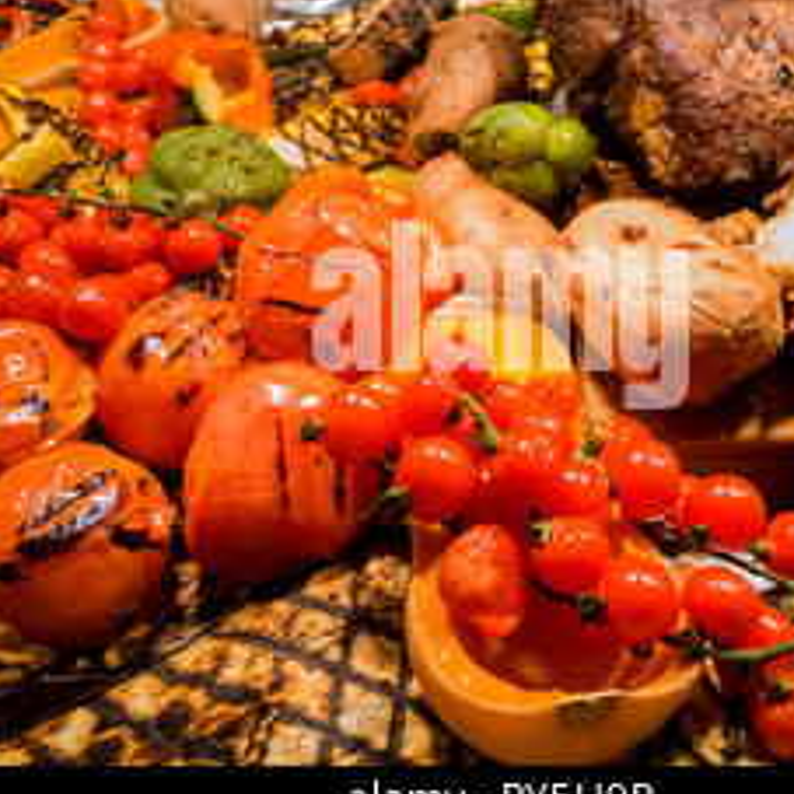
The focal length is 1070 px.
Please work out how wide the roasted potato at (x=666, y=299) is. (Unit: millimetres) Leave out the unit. 58
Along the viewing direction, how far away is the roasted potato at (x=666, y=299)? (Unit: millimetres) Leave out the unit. 369
